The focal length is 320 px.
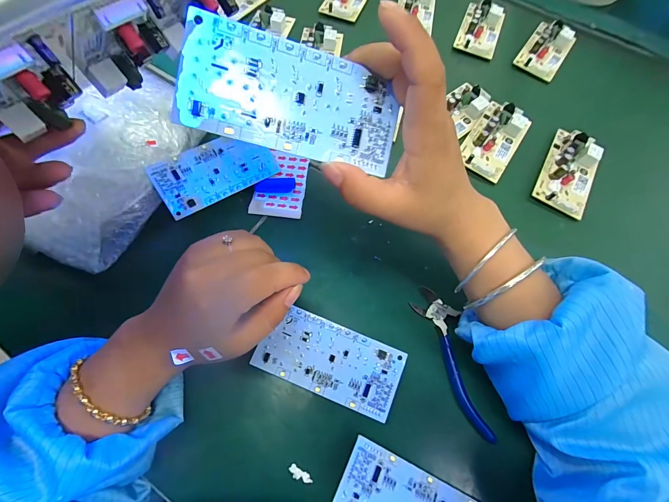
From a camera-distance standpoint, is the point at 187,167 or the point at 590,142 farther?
the point at 590,142

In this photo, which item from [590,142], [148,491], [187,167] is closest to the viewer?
[148,491]

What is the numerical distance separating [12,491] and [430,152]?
285mm

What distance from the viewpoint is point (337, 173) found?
17.6 centimetres

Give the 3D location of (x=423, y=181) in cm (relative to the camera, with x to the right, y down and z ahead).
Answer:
(5.0, -3.9, 18.0)

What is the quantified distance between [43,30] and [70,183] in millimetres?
178

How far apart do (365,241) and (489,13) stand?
15.97 inches

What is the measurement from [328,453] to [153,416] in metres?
0.132

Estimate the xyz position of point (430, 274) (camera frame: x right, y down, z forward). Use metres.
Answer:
(0.091, 0.022, 0.305)

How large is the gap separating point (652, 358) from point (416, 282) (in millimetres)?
163

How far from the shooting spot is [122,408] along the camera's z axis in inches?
8.19

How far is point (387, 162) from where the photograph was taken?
188 mm

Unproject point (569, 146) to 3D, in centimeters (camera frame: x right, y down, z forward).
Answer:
(26.4, -11.7, 36.3)

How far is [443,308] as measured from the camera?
0.955 feet

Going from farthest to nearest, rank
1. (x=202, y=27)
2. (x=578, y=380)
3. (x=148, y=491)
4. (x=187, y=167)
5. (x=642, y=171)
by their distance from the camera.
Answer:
(x=642, y=171)
(x=187, y=167)
(x=148, y=491)
(x=578, y=380)
(x=202, y=27)

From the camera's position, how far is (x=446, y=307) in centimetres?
29.0

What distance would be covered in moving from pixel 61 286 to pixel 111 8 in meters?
0.253

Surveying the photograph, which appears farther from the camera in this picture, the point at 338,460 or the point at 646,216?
the point at 646,216

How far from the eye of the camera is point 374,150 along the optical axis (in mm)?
185

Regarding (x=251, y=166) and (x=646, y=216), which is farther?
(x=646, y=216)

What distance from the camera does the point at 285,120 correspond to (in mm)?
172

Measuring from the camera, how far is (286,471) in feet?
0.799

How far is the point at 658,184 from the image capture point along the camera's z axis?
437 mm
